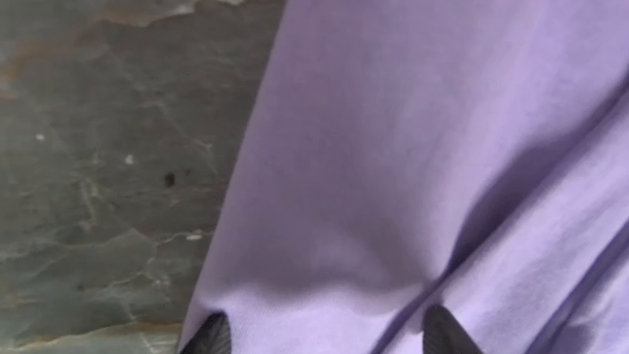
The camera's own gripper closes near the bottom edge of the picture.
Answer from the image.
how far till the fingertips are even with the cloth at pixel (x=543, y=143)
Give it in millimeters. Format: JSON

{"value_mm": 8}

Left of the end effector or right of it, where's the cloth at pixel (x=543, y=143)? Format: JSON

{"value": "right"}

